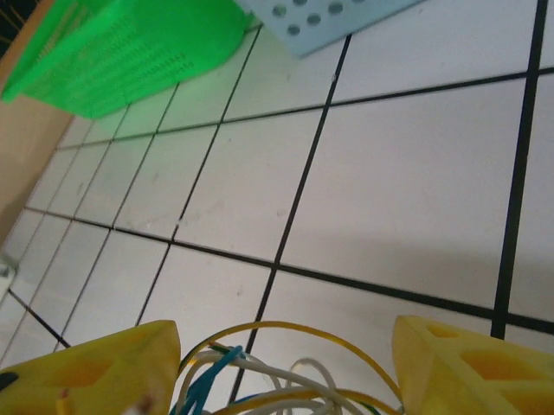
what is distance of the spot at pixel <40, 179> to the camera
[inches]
20.7 inches.

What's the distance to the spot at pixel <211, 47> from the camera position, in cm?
28.4 centimeters.

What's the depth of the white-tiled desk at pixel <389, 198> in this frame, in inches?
6.1 inches.

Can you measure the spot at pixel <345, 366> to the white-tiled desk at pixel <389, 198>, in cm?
7.4 centimeters.

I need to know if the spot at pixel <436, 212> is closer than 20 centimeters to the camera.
Yep.

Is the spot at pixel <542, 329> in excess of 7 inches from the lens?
Nope.

